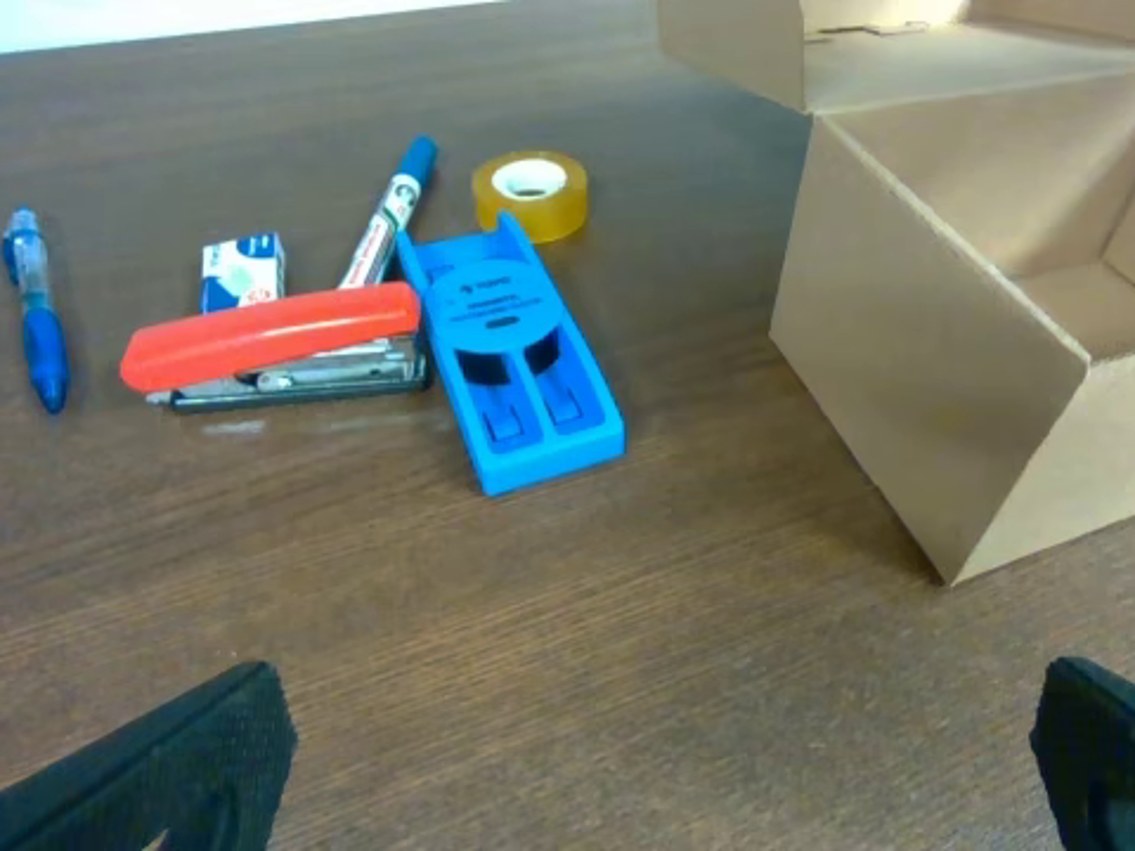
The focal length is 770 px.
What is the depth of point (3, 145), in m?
0.40
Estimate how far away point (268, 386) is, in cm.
28.6
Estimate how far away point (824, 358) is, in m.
0.30
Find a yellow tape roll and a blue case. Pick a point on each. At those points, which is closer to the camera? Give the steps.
Yellow tape roll: at (533, 180), depth ≈ 37.3 cm
Blue case: at (526, 388), depth ≈ 27.8 cm
Compare the depths: 27.8 < 37.3
Closer to the camera: blue case
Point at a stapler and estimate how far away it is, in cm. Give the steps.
Pixel: (318, 346)
Opposite edges: (120, 368), (419, 335)
Apparent size = √((419 − 120)² + (368 − 335)²) = 301 px
Actual size ≈ 10.2 cm
Distance = focal length × actual size ÷ apparent size = 770 × 10.2 ÷ 301 = 26.1 cm
